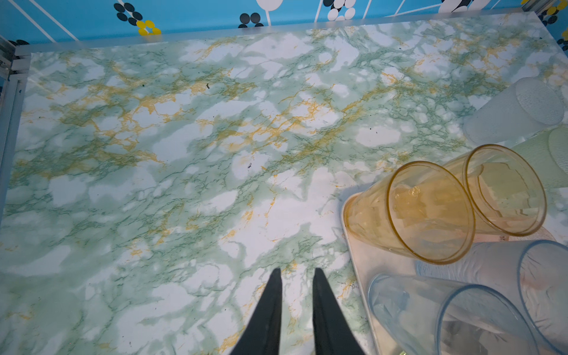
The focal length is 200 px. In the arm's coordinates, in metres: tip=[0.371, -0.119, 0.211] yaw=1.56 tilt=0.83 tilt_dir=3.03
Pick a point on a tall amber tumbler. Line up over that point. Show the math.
Tall amber tumbler: pixel (509, 179)
Where the gripper would land: (278, 256)
Offset right in the image ≈ 0.237 m
Offset up in the image ≈ 0.074 m
Image right, in the arm's axes = (cos(yaw), sin(yaw)) = (cos(1.56), sin(1.56)) = (0.011, 1.000)
Image up, in the arm's axes = (-sin(yaw), cos(yaw)) = (-1.000, 0.011)
Move = offset right * image right + offset up * image up = 0.237 * (0.011, 1.000) + 0.074 * (-1.000, 0.011) = (-0.071, 0.238) m
Target = tip + move = (0.371, -0.119) + (-0.071, 0.238) = (0.300, 0.119) m
Length of the move = sqrt((-0.071)^2 + 0.238^2) = 0.248 m
Lined up before moving (within 0.02 m)? 0.248 >= 0.02, so no
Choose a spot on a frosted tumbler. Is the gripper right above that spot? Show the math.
Frosted tumbler: pixel (525, 109)
Where the gripper would land: (278, 256)
Offset right in the image ≈ 0.344 m
Offset up in the image ≈ 0.183 m
Image right, in the arm's axes = (cos(yaw), sin(yaw)) = (cos(1.56), sin(1.56)) = (0.011, 1.000)
Image up, in the arm's axes = (-sin(yaw), cos(yaw)) = (-1.000, 0.011)
Move = offset right * image right + offset up * image up = 0.344 * (0.011, 1.000) + 0.183 * (-1.000, 0.011) = (-0.179, 0.346) m
Target = tip + move = (0.371, -0.119) + (-0.179, 0.346) = (0.192, 0.227) m
Length of the move = sqrt((-0.179)^2 + 0.346^2) = 0.390 m
Lined up (within 0.02 m)? 0.390 >= 0.02, so no
